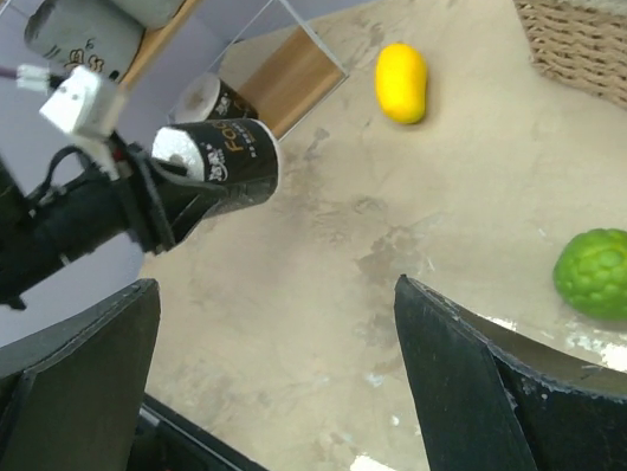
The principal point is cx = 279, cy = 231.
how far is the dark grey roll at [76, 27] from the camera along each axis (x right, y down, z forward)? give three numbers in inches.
(-9.8, -9.8, 22.4)
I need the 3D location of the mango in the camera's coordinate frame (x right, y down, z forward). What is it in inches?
(6.1, -8.0, 22.7)
